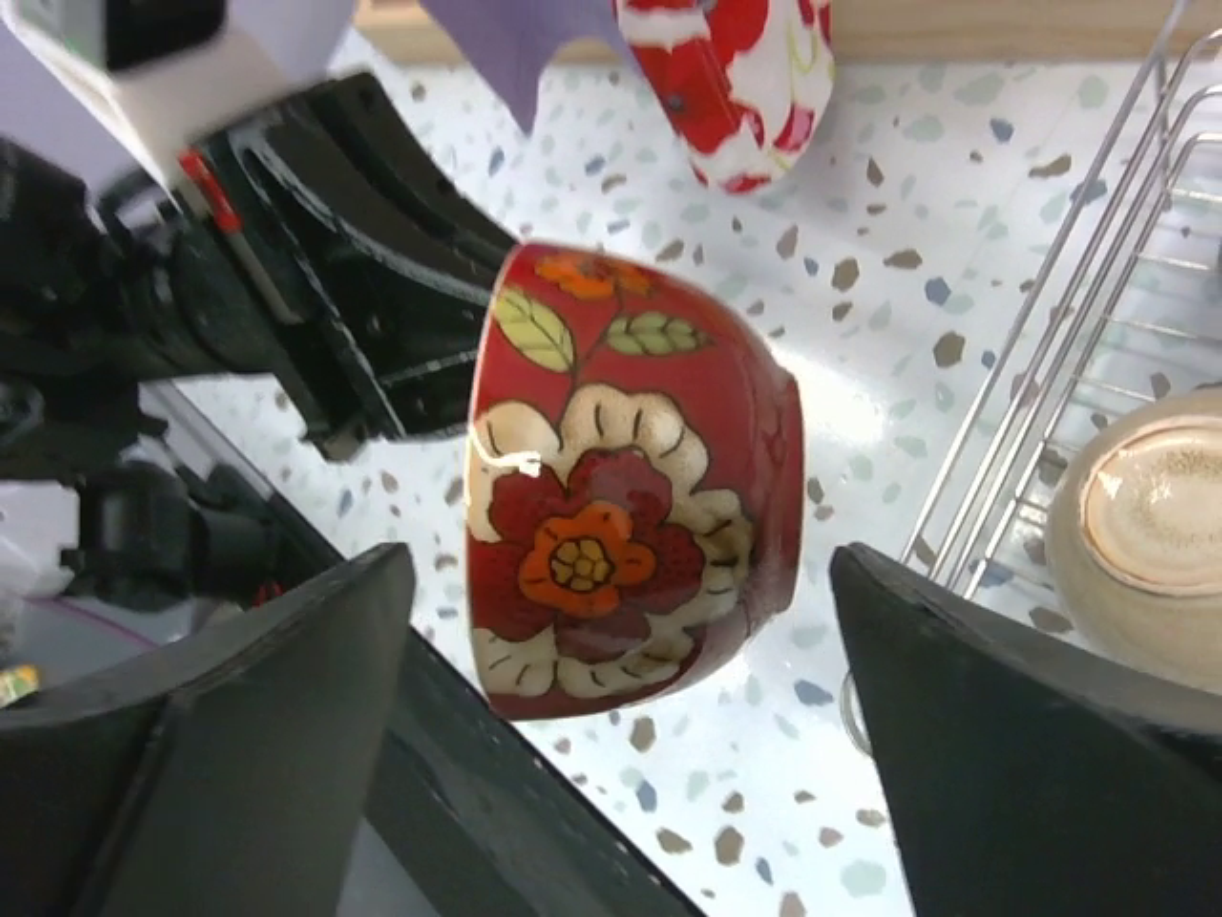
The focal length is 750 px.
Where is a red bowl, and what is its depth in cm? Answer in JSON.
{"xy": [634, 440], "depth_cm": 13.7}
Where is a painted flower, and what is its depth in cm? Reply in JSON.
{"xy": [600, 558], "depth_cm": 13.7}
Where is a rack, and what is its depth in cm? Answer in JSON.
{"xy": [1117, 325], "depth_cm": 34.4}
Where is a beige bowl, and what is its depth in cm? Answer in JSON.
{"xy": [1135, 516], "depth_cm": 24.0}
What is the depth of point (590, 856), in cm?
40.6
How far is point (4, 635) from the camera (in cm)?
70.1
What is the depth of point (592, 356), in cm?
14.0
